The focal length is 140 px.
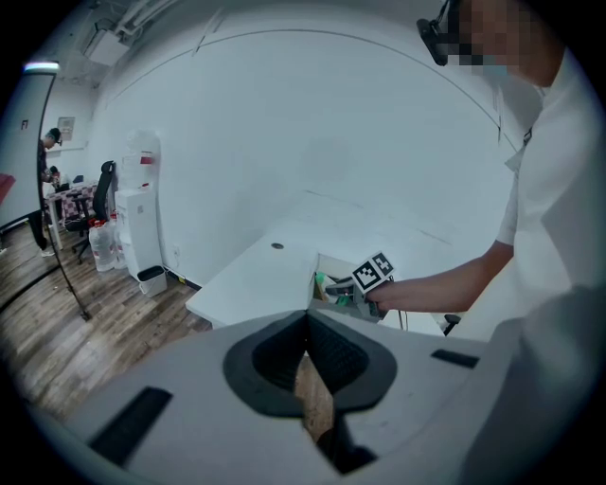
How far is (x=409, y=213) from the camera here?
684mm

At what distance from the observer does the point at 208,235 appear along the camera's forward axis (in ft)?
2.93

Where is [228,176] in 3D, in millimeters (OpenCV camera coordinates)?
(-444, -384, 751)

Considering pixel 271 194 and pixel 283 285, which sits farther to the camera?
pixel 271 194

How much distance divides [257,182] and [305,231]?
1.277 feet

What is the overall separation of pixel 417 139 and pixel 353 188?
1.523 feet

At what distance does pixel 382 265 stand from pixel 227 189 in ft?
2.87

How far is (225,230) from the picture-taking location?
2.834 feet

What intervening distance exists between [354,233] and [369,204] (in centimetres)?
17.9

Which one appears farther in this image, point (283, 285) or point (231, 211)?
point (231, 211)

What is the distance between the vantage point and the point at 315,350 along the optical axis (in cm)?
9.1

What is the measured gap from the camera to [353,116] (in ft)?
1.87

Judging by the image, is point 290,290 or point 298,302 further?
point 290,290

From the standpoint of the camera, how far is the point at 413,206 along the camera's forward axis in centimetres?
66.7

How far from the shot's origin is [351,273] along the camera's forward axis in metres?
0.33

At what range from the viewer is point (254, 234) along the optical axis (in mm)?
846

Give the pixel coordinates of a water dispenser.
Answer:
(137, 219)

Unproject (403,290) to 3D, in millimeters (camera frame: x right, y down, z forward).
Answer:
(228, 112, 277)
